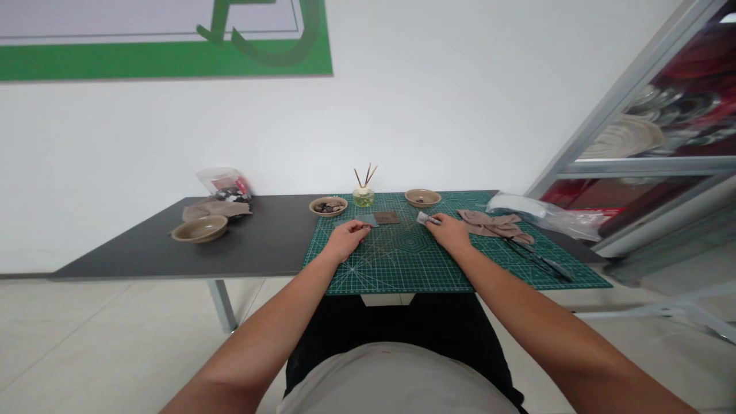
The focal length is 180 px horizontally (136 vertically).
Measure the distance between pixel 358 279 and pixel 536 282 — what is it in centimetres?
34.7

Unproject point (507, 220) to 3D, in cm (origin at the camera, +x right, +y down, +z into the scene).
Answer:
(38.6, 4.5, 48.6)

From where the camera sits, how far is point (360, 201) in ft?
1.945

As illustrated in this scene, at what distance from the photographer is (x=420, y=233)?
1.551 ft

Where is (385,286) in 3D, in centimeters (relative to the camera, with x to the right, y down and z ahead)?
(3.8, 20.1, 34.4)

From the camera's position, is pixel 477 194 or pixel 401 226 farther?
pixel 477 194

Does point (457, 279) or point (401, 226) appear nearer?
point (457, 279)

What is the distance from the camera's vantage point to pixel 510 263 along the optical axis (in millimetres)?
382

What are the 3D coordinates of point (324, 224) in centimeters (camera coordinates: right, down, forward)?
(-11.7, 6.3, 51.4)

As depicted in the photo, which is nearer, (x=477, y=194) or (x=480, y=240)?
(x=480, y=240)

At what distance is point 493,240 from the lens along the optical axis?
1.450 feet

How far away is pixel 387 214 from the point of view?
547 mm

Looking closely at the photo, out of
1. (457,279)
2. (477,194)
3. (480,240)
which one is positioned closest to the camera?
(457,279)

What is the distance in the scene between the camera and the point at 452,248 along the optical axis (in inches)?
14.50

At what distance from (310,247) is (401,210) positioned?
12.09 inches

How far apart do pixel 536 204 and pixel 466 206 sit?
17.7 centimetres

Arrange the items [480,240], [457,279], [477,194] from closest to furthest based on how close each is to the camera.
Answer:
[457,279] → [480,240] → [477,194]

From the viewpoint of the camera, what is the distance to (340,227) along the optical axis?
0.400 m

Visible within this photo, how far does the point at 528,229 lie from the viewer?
1.574 ft

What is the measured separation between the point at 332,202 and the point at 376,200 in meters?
0.159

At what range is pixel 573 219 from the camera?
0.496 m

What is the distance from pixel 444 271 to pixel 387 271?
11.8cm

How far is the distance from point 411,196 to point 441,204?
105 mm
